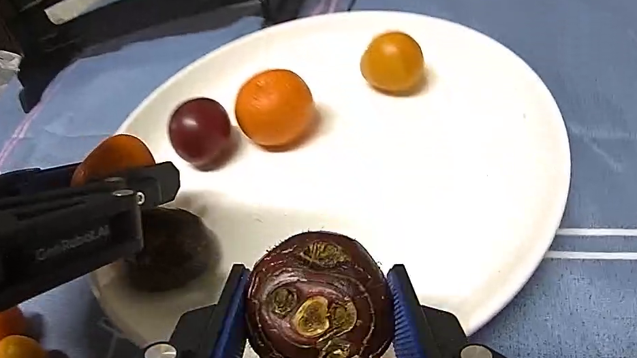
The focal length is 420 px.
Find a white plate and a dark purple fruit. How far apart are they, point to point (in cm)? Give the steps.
White plate: pixel (452, 177), depth ≈ 20.3 cm
Dark purple fruit: pixel (202, 132), depth ≈ 23.1 cm
Gap across the image ≈ 13.5 cm
Depth gap = 23.1 − 20.3 = 2.8 cm
Total distance = √(gap across the image² + depth gap²) = √(13.5² + 2.8²) = 13.8 cm
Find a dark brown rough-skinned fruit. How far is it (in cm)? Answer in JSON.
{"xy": [319, 307], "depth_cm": 10.2}
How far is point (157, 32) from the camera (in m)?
0.445
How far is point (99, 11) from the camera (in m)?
0.409
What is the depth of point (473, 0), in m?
0.337
